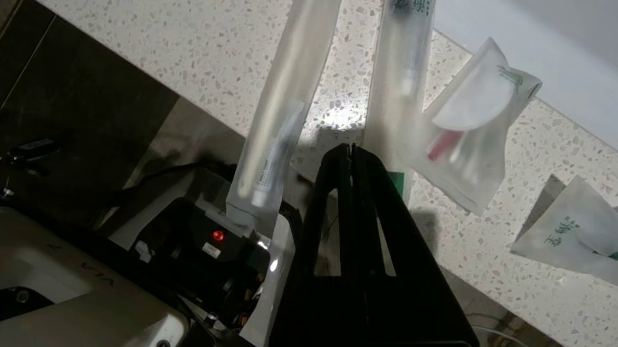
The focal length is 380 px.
The pink stick at <443, 146> has a depth from the camera of 9.5 in.
Pixel <474, 100> has a depth from the camera of 9.3 in.
Pixel <224, 230> has a depth from the camera of 35.3 in.
Pixel <398, 51> has a depth from the camera of 9.2 in.
Pixel <518, 167> has a depth from the camera of 9.8 in.
Pixel <538, 30> has a depth from the camera of 14.9 in.
From the viewpoint of this photo, pixel <165, 15> is 10.2 in away.
